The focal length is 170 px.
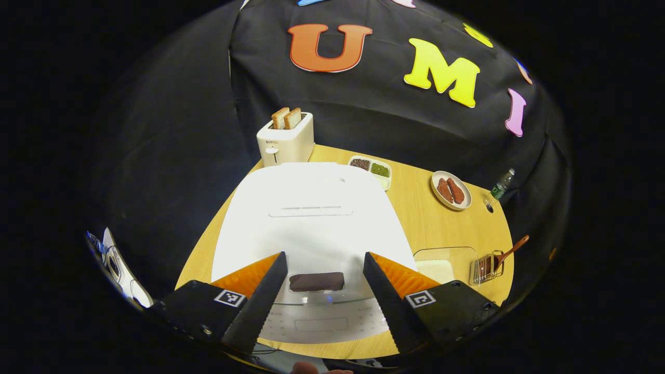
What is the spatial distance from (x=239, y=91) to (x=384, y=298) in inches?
32.88

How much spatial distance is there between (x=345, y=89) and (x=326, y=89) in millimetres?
74

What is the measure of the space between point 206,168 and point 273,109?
0.421 meters

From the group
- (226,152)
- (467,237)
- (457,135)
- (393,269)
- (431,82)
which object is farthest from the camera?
(226,152)

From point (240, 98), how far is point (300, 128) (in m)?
0.428

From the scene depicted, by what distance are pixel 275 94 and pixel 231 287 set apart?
27.93 inches

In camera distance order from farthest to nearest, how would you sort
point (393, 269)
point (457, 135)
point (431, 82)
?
point (457, 135)
point (431, 82)
point (393, 269)

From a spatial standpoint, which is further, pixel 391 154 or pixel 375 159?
pixel 391 154

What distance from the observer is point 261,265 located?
11.9cm

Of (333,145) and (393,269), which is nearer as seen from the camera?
(393,269)

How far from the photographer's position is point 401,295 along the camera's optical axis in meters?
0.077

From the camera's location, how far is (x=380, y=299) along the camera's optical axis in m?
0.093

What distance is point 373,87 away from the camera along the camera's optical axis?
48.1 cm

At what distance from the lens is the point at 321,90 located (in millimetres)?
519

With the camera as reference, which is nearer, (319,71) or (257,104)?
(319,71)

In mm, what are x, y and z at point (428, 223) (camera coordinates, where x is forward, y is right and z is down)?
(398, 269, 108)

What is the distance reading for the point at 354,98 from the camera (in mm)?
526

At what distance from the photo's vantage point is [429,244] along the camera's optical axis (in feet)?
1.153

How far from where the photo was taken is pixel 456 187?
19.50 inches

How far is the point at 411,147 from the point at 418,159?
0.076m

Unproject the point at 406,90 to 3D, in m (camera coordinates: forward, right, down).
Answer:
(0.464, 0.277, -0.419)

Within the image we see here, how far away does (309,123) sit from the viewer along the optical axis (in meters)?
0.468

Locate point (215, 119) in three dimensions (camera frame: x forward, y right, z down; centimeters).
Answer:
(49.7, -48.3, -33.1)
